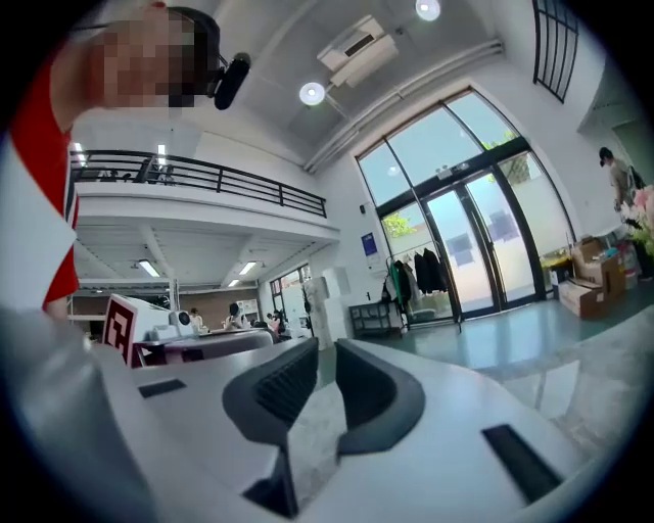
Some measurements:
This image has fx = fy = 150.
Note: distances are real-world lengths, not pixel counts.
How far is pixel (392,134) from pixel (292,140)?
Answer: About 2.80 metres
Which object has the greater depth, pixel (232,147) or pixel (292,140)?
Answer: Pixel (292,140)
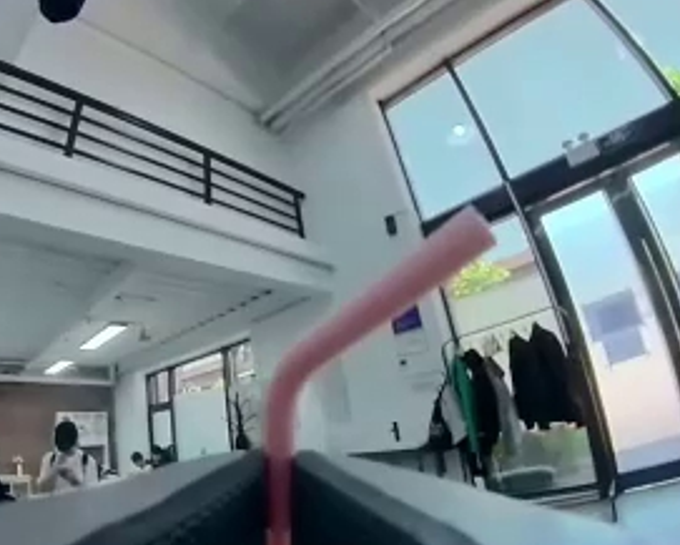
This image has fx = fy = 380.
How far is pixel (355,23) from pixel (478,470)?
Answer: About 4.98 metres
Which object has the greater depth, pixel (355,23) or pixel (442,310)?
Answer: Pixel (355,23)
